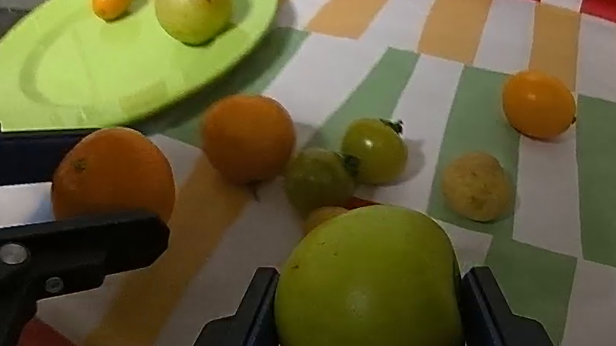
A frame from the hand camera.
[INFO] the green plate-the small orange fruit at pixel (540, 108) closer to camera: The small orange fruit
[INFO] the small orange fruit at pixel (540, 108) measured width: 0.04 m
